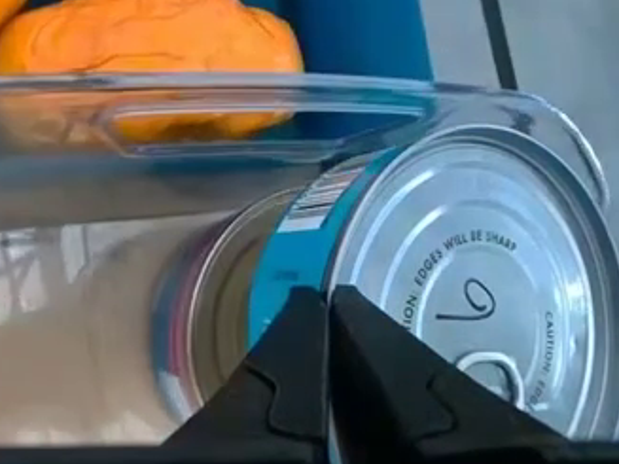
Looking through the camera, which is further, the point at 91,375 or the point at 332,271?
the point at 91,375

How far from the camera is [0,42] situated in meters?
0.15

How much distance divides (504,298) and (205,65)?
96 mm

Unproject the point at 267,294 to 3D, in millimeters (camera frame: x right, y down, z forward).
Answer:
(-8, 12, 117)

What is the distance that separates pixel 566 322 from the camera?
154 millimetres

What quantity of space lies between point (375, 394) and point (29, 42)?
0.13 m

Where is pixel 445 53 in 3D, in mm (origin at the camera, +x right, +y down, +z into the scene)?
(340, -449, 1552)

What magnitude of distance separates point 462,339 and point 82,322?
0.382ft

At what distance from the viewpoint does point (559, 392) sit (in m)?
0.15

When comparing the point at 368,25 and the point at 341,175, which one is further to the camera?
the point at 368,25

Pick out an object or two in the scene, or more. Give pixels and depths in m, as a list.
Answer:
- can (464,317): 0.135 m

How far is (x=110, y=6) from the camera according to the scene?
154 millimetres

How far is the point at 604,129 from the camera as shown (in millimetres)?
1904

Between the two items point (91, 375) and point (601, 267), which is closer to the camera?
point (601, 267)

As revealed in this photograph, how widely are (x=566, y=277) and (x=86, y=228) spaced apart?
0.457ft

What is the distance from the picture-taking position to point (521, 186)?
0.15 meters

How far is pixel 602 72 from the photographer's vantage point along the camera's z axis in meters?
1.93

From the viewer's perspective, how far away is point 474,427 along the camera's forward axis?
62mm
